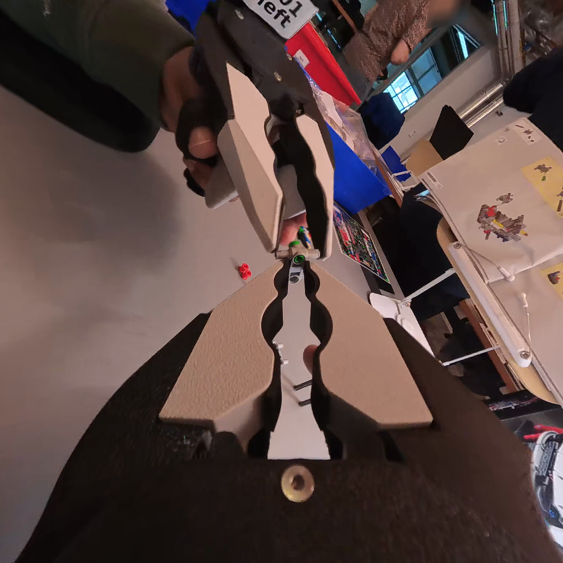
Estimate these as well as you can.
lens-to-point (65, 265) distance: 17.8 centimetres
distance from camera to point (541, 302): 38.3 centimetres
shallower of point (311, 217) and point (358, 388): point (358, 388)
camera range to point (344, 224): 61.3 centimetres
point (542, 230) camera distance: 39.9 centimetres
